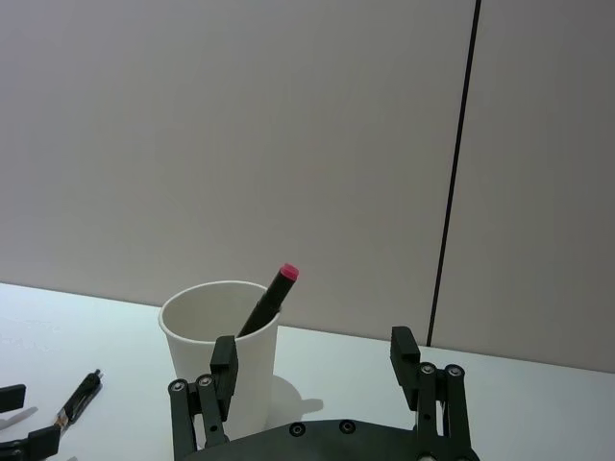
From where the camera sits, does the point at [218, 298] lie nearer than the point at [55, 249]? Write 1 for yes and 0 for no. 1
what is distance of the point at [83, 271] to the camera approximately 0.510 metres
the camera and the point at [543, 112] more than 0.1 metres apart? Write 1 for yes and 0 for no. 1
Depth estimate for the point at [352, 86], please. approximately 0.336 metres
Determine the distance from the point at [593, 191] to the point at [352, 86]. approximately 0.223 metres
